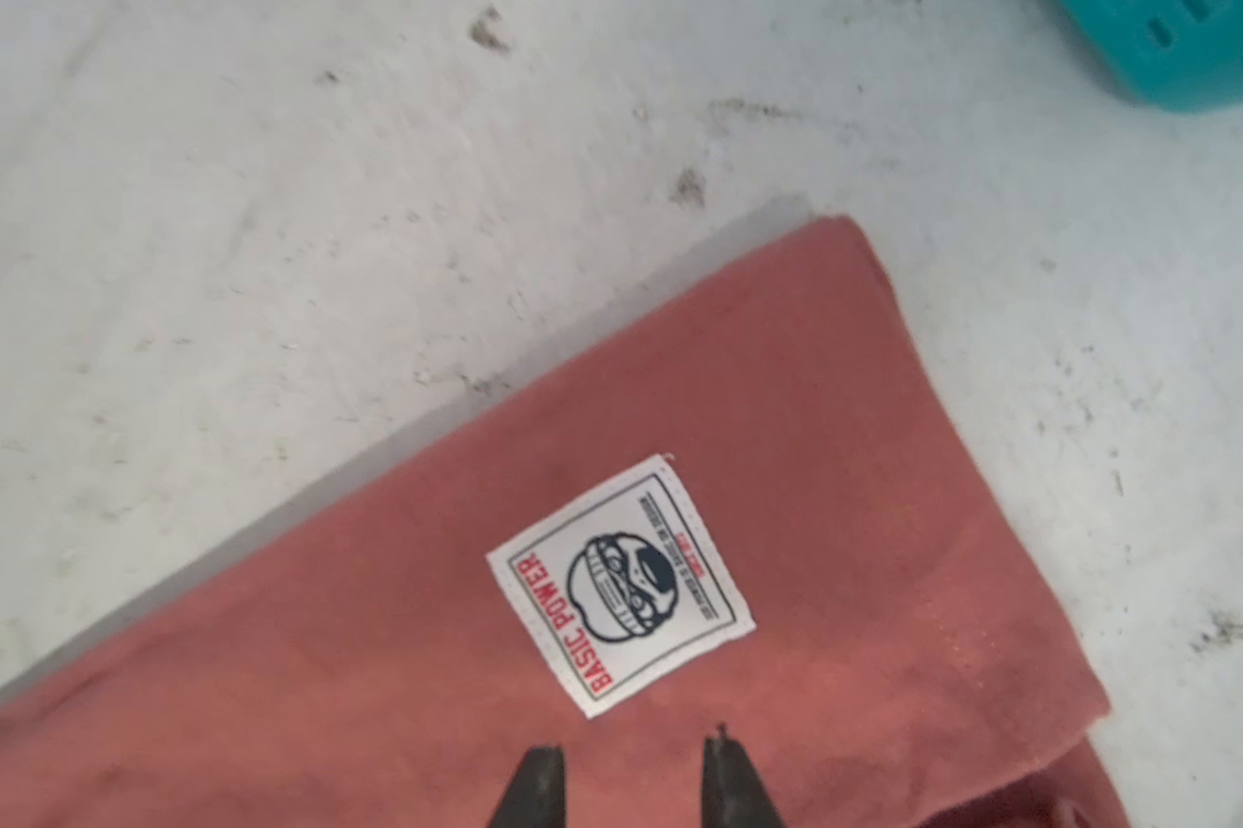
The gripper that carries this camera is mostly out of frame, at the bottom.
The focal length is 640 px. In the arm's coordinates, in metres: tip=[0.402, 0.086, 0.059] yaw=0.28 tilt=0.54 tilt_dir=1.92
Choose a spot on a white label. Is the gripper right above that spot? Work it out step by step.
White label: pixel (616, 584)
Where the gripper would land: (639, 687)
Error right in the picture ≈ -0.004 m
Error up in the picture ≈ 0.021 m
Picture right, in the arm's axes = (cos(yaw), sin(yaw)) = (cos(0.28), sin(0.28)) = (0.961, 0.276)
Picture up, in the arm's axes = (-sin(yaw), cos(yaw)) = (-0.276, 0.961)
Move = error right × picture right + error up × picture up = -0.004 × (0.961, 0.276) + 0.021 × (-0.276, 0.961) = (-0.010, 0.019) m
Target = tip + move = (0.402, 0.086) + (-0.010, 0.019) = (0.392, 0.105) m
Distance to move = √((-0.010)² + 0.019²) = 0.021 m
Lined up (within 0.02 m)? 0.021 ≥ 0.02, so no
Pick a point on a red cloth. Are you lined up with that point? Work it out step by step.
Red cloth: pixel (204, 821)
Where the gripper would land: (639, 687)
Error right in the picture ≈ -0.092 m
Error up in the picture ≈ -0.028 m
Picture right, in the arm's axes = (cos(yaw), sin(yaw)) = (cos(0.28), sin(0.28)) = (0.961, 0.276)
Picture up, in the arm's axes = (-sin(yaw), cos(yaw)) = (-0.276, 0.961)
Move = error right × picture right + error up × picture up = -0.092 × (0.961, 0.276) + (-0.028) × (-0.276, 0.961) = (-0.081, -0.052) m
Target = tip + move = (0.402, 0.086) + (-0.081, -0.052) = (0.321, 0.034) m
Distance to move = √((-0.081)² + (-0.052)²) = 0.096 m
Lined up (within 0.02 m)? 0.096 ≥ 0.02, so no
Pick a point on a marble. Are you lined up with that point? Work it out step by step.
Marble: pixel (160, 220)
Where the gripper would land: (639, 687)
Error right in the picture ≈ -0.108 m
Error up in the picture ≈ 0.095 m
Picture right, in the arm's axes = (cos(yaw), sin(yaw)) = (cos(0.28), sin(0.28)) = (0.961, 0.276)
Picture up, in the arm's axes = (-sin(yaw), cos(yaw)) = (-0.276, 0.961)
Move = error right × picture right + error up × picture up = -0.108 × (0.961, 0.276) + 0.095 × (-0.276, 0.961) = (-0.130, 0.061) m
Target = tip + move = (0.402, 0.086) + (-0.130, 0.061) = (0.272, 0.147) m
Distance to move = √((-0.130)² + 0.061²) = 0.144 m
Lined up (within 0.02 m)? 0.144 ≥ 0.02, so no
